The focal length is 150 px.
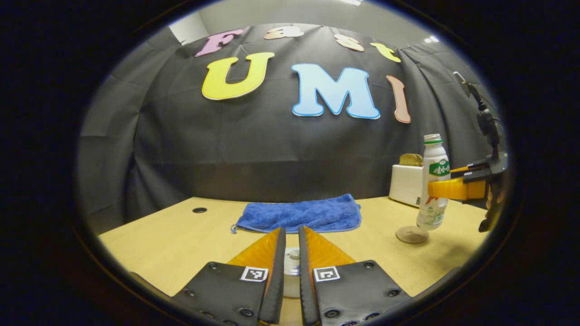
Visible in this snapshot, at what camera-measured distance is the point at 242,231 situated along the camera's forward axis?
34.9cm

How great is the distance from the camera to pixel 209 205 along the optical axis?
20.75 inches

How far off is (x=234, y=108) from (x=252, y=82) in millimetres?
160

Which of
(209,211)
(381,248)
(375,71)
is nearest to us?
(381,248)

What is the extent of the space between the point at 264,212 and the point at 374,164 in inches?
20.29

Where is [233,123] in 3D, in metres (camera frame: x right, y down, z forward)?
(-0.251, -0.201, 0.552)

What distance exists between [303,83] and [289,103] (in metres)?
0.13

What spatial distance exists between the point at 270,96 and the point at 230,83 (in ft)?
0.71

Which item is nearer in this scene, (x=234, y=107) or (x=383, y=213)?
(x=383, y=213)

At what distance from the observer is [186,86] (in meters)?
0.49

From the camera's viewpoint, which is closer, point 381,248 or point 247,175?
point 381,248

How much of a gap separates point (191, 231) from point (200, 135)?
1.490ft

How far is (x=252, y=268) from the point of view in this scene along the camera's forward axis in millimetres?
62

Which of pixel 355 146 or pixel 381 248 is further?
pixel 355 146

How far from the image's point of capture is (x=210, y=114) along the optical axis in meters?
0.53

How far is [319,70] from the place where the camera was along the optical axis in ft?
1.79

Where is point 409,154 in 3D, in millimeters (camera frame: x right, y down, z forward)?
(485, -57, 468)

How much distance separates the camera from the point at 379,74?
541 mm

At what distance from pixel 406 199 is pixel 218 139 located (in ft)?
2.78

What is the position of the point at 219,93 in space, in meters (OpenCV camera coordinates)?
(-0.330, -0.372, 0.522)

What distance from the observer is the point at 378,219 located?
1.278ft

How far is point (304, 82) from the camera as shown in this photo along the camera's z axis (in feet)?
1.80

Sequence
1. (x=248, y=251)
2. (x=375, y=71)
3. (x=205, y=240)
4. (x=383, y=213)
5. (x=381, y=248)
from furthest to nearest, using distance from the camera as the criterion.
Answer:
(x=375, y=71), (x=383, y=213), (x=205, y=240), (x=381, y=248), (x=248, y=251)
